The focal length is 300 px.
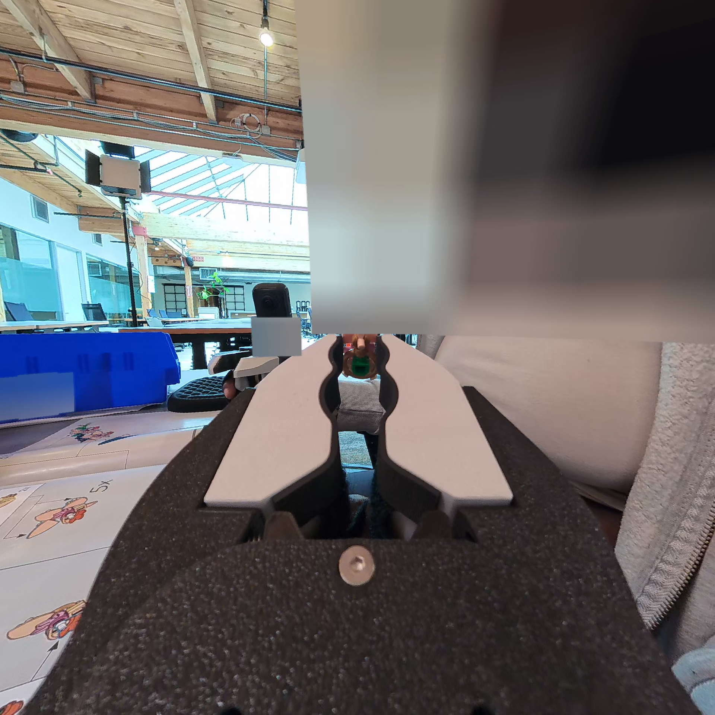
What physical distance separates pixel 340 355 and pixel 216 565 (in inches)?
3.33

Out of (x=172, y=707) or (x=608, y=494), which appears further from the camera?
(x=608, y=494)

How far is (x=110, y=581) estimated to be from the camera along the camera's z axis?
52mm

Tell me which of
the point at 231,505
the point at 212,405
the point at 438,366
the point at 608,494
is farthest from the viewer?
the point at 212,405

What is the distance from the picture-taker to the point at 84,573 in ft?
0.495

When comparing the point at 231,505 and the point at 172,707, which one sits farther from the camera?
the point at 231,505

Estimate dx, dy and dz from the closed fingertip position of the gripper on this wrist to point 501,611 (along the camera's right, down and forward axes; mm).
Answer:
(21, 46, -100)

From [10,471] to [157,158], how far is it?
5.982m

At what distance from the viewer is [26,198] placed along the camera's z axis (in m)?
4.842

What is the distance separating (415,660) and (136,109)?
5.207 metres

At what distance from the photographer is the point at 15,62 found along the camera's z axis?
10.089 feet

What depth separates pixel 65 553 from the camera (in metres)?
0.164

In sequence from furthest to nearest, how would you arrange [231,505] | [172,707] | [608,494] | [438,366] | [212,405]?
[212,405] > [608,494] > [438,366] > [231,505] > [172,707]

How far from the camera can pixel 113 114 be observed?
3318 millimetres

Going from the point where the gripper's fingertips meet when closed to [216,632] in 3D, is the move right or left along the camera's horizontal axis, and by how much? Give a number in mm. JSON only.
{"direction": "left", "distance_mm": 20}

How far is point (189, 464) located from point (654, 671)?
0.088 m

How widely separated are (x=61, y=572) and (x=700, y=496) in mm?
331

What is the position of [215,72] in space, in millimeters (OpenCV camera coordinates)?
(-1553, -3120, 3279)

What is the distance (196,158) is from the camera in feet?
15.656

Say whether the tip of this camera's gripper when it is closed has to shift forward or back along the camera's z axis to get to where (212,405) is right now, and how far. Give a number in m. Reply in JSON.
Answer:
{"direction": "forward", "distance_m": 0.274}

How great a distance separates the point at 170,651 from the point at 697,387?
0.772 ft

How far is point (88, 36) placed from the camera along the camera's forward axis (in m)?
2.848

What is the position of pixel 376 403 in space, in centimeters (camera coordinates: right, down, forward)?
(2.4, 5.8, 38.2)

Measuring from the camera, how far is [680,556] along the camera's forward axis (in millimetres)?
161

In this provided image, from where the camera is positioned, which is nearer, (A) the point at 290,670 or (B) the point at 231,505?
(A) the point at 290,670

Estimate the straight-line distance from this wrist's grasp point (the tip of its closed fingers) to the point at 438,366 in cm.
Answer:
5.1

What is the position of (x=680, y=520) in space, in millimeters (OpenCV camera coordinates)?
(175, 89, 163)
